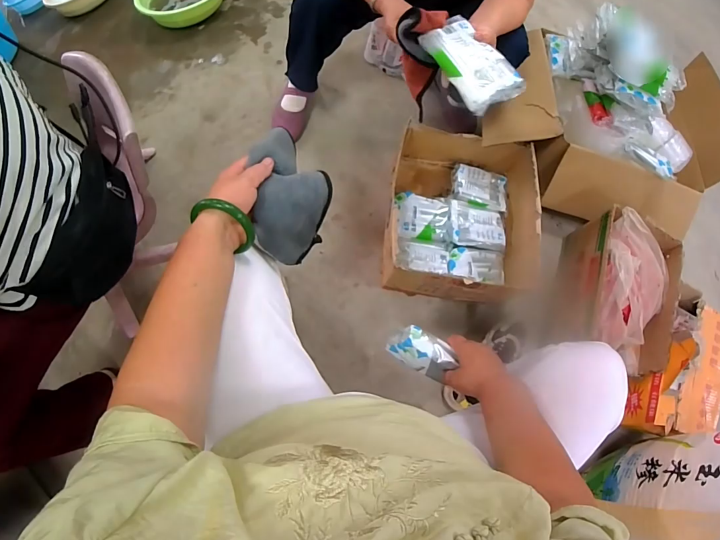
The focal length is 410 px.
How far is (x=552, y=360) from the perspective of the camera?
0.514 m

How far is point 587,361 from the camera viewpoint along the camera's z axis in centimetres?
48.4

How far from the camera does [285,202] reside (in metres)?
0.485

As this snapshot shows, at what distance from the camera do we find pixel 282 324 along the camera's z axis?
0.492 meters

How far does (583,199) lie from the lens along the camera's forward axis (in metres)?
0.903

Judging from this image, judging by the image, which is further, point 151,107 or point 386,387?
point 151,107

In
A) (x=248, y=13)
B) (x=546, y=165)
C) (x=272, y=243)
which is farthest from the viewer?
(x=248, y=13)

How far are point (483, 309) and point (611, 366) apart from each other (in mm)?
527

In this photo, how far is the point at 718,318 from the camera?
0.807m

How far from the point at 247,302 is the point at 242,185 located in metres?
0.135

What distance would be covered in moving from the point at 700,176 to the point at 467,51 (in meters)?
0.884

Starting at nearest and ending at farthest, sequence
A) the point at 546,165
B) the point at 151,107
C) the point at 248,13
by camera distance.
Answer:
the point at 546,165 < the point at 151,107 < the point at 248,13

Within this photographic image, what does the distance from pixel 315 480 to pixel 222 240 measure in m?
0.278

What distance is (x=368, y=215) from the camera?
0.999 m

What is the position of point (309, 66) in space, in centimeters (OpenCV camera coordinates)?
(-11.6, -46.4, 84.5)

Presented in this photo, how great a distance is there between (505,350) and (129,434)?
0.797 m

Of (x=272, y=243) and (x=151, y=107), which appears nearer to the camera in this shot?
(x=272, y=243)

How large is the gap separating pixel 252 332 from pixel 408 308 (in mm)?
551

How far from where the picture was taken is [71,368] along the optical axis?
78.2cm

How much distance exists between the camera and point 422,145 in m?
0.944

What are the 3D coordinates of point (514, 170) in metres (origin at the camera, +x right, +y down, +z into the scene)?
(0.386, -0.244, 0.940)

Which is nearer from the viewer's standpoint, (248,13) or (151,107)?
(151,107)

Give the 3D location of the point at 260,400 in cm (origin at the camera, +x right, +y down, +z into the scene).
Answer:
(-11.6, 15.4, 45.2)
